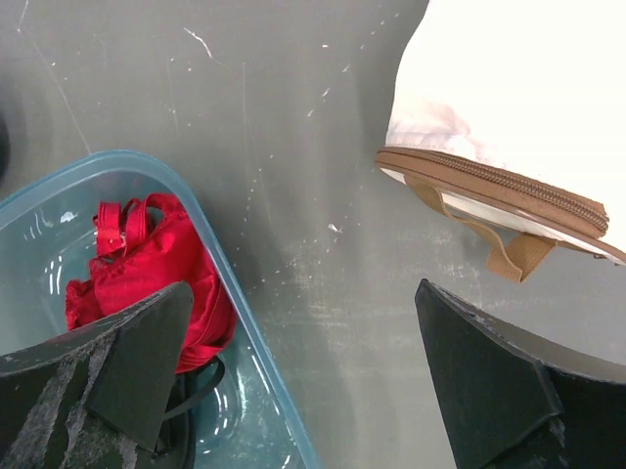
The spot at pixel (206, 60) is at a depth of 36.3 centimeters.
The spot at pixel (427, 214) sits deeper in the scene than the spot at pixel (592, 239), by 16.3 centimeters.
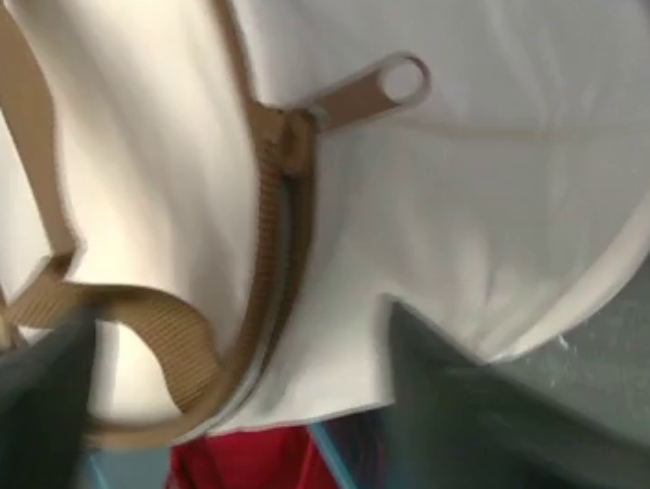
The spot at pixel (428, 458) is at a depth of 11.9 centimeters.
The spot at pixel (645, 401) sits deeper in the scene than the spot at pixel (33, 469), by 20.4 centimeters.
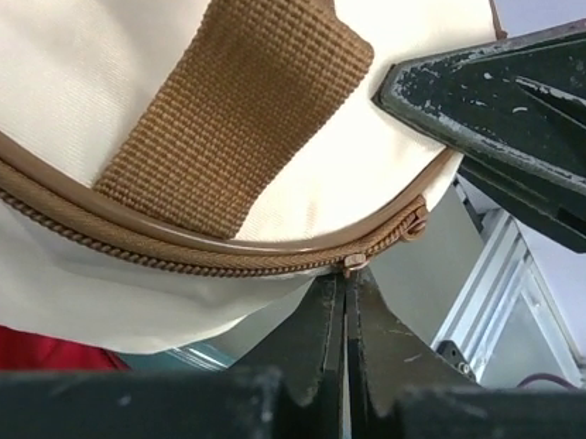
The spot at pixel (578, 76) is at a depth of 14.5 centimeters.
The spot at pixel (472, 254) sits deeper in the scene than the spot at pixel (185, 71), by 55.5 centimeters.
